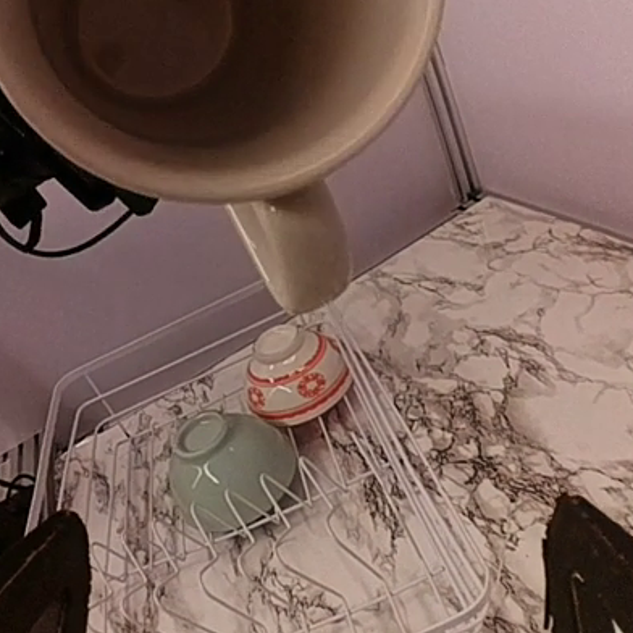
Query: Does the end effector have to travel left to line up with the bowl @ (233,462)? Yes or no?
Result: Yes.
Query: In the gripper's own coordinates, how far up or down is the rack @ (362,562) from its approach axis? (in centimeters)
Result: It's 27.8cm down.
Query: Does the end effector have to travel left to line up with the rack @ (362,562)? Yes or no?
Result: No.
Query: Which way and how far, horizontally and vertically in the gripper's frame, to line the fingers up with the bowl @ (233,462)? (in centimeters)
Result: Move 5.9cm left and 23.7cm down.
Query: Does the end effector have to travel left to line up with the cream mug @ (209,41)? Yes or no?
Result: Yes.
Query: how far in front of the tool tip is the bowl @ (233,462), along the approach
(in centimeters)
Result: Estimated 24.7cm.
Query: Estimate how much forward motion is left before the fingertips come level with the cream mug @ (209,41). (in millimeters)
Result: Still 129mm.
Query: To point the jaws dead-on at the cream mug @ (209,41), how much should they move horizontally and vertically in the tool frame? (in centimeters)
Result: The gripper should go 3.4cm left and 7.8cm up.
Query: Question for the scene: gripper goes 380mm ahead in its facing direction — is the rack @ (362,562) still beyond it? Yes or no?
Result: No.
